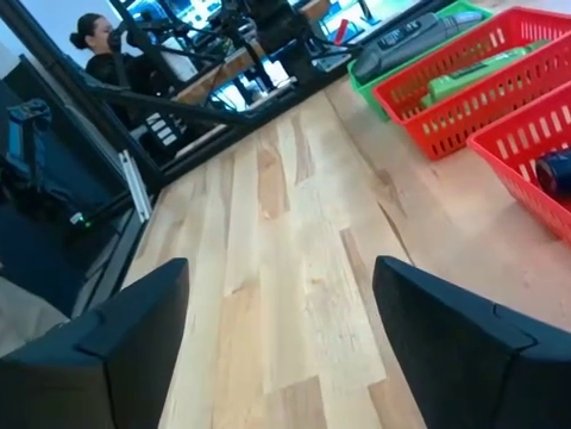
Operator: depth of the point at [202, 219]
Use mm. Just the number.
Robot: 561
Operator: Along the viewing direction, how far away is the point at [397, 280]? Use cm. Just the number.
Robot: 9.4
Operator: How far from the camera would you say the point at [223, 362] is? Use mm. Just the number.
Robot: 319
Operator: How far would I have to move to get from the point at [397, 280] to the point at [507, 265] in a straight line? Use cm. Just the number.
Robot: 19.6
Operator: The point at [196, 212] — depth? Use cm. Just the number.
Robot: 59.2
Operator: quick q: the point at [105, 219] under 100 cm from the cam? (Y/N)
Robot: Y
